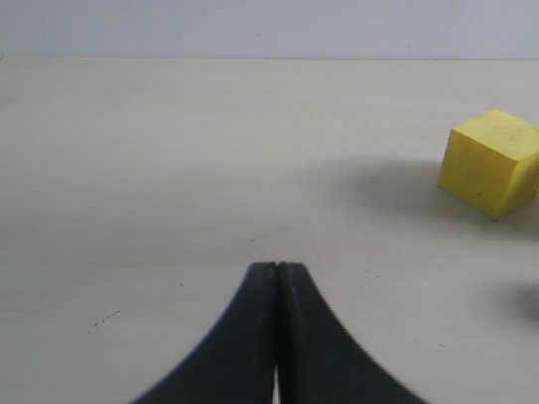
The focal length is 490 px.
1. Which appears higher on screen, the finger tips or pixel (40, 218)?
pixel (40, 218)
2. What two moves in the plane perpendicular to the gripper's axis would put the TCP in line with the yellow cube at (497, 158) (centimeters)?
right 16.7, down 5.3
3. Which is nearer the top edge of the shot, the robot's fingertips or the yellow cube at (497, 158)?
the yellow cube at (497, 158)
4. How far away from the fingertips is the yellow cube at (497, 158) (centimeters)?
30.8
